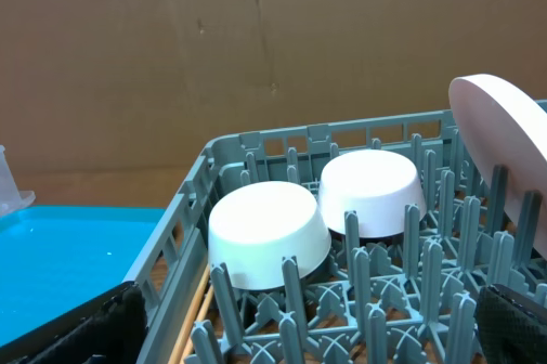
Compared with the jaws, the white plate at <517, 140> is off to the right.
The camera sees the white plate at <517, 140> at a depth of 9 inches.
